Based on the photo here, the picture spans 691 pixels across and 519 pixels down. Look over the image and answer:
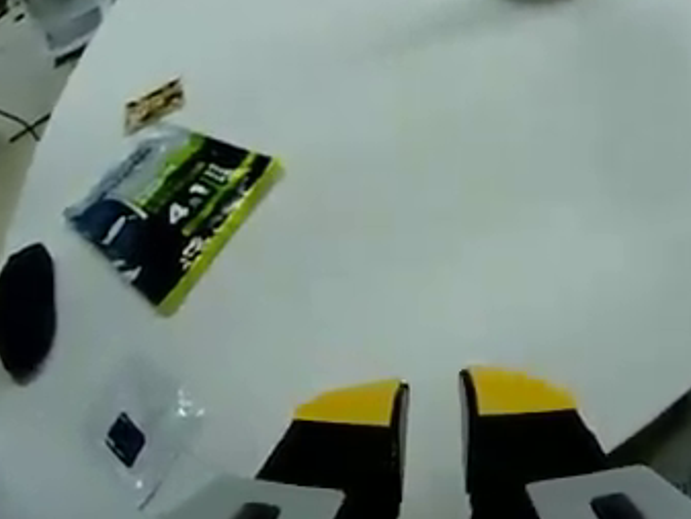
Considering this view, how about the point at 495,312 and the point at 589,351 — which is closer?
the point at 589,351

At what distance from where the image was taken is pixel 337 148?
266 millimetres

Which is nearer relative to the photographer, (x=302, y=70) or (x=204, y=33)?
(x=302, y=70)

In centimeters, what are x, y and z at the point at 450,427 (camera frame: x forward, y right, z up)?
(16.1, 3.8, -6.8)

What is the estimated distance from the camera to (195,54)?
410mm

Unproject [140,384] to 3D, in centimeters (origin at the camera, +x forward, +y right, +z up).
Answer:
(20.6, -10.9, -6.9)

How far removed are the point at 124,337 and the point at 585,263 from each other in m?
0.246

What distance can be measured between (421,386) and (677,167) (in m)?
0.187

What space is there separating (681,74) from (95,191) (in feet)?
1.524

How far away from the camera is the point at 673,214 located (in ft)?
0.583

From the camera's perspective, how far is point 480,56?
0.948 feet

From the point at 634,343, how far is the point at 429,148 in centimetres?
15.8

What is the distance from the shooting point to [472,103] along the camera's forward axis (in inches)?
10.24

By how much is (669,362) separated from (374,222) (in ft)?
0.523

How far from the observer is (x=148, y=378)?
20.7 cm

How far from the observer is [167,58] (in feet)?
1.401

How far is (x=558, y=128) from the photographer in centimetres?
23.1

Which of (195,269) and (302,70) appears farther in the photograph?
(302,70)

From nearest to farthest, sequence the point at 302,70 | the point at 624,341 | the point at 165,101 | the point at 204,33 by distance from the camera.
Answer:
the point at 624,341
the point at 302,70
the point at 165,101
the point at 204,33

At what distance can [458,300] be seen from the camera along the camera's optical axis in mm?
190

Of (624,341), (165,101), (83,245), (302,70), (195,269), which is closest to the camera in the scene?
(624,341)

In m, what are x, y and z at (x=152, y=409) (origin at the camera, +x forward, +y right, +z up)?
(0.197, -0.099, -0.078)

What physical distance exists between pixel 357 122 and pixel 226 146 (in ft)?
0.305
